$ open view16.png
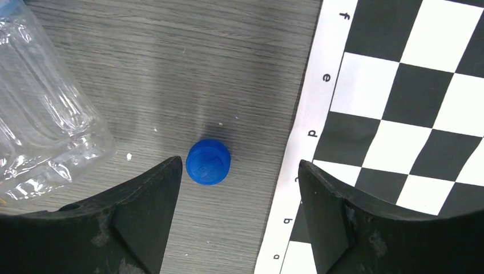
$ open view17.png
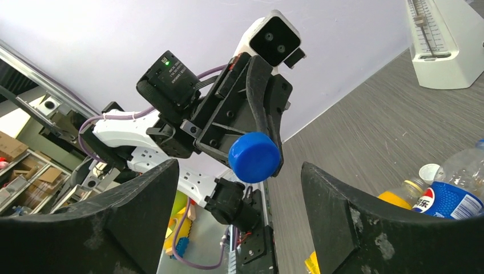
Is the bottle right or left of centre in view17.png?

Right

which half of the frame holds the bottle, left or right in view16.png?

Left

